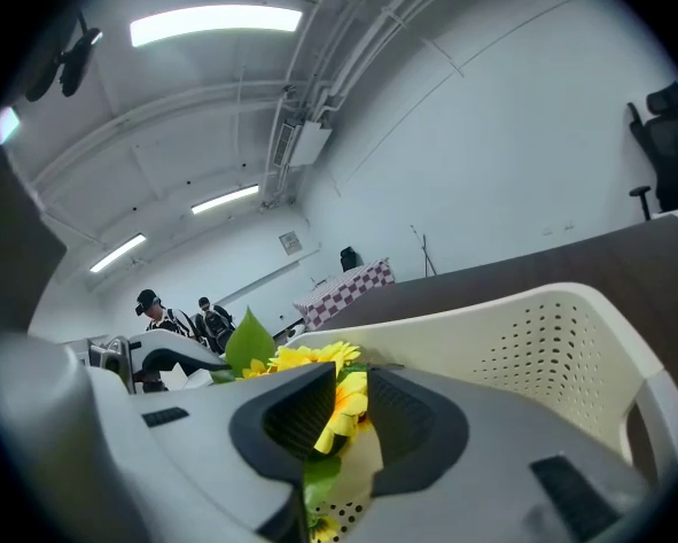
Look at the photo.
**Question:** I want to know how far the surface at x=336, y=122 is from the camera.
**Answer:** 2.19 meters.

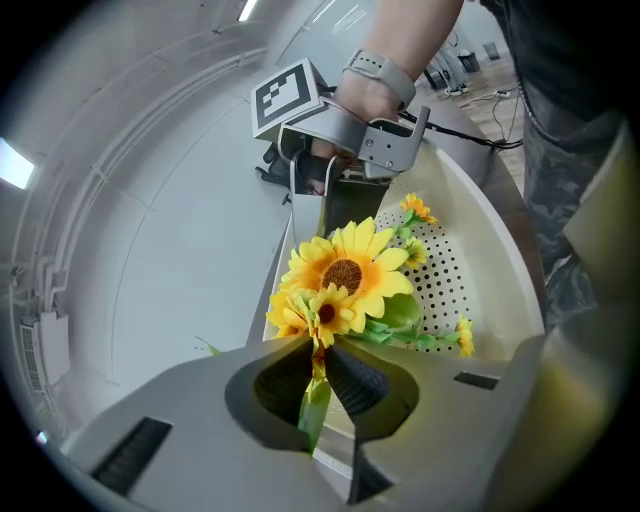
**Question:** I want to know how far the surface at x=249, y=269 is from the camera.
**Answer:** 1.86 meters.

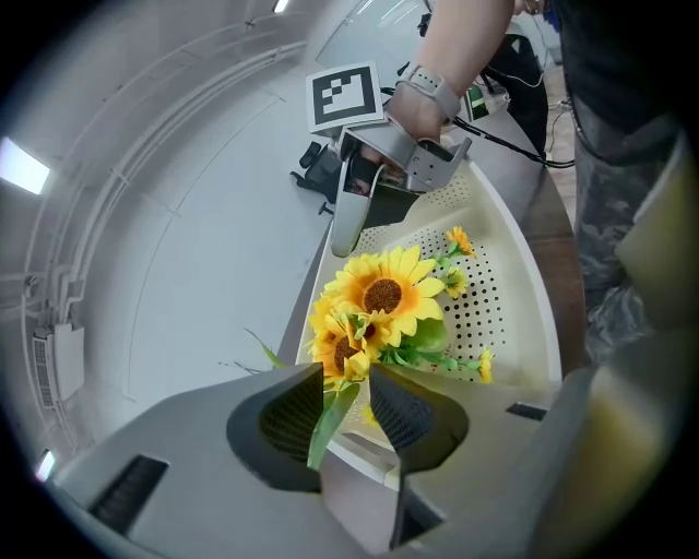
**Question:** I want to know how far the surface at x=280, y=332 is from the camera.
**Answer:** 1.95 meters.

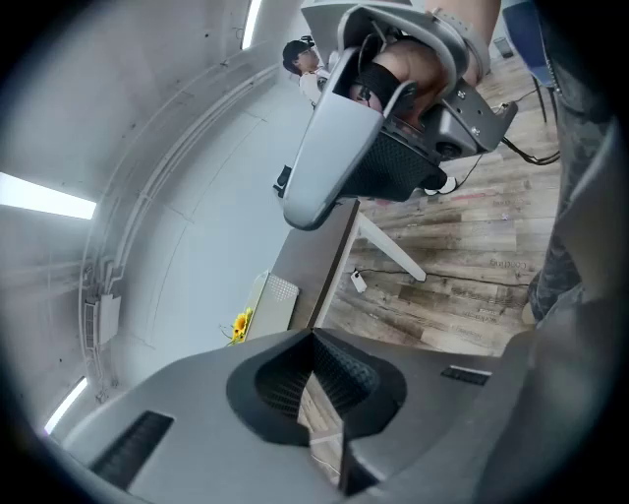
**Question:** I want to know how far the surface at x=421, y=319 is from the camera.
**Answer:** 0.70 meters.

